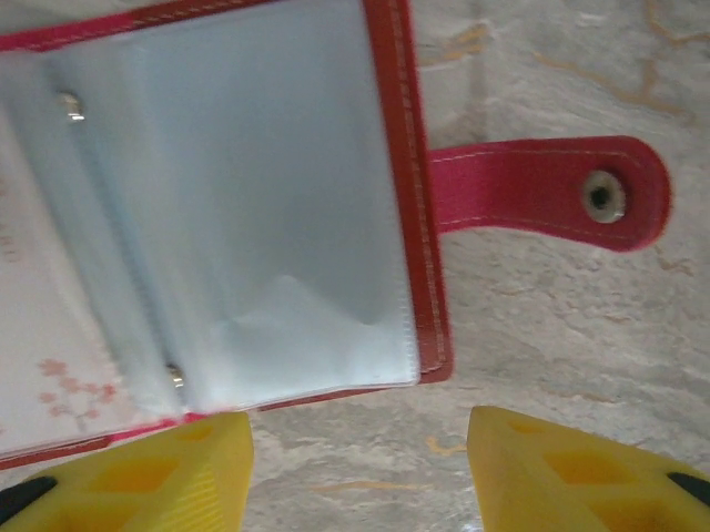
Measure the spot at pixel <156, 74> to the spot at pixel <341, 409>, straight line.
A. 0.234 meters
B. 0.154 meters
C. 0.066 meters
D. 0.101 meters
D
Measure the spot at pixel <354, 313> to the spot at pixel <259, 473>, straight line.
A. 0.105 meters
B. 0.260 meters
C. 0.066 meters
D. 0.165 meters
C
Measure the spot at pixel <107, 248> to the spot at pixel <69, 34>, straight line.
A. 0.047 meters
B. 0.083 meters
A
